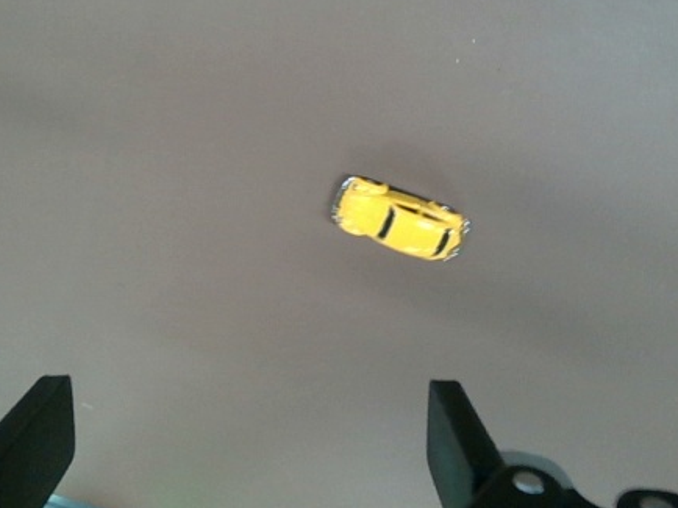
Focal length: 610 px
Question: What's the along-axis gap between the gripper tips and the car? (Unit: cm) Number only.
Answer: 32.1

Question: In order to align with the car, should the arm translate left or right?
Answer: right

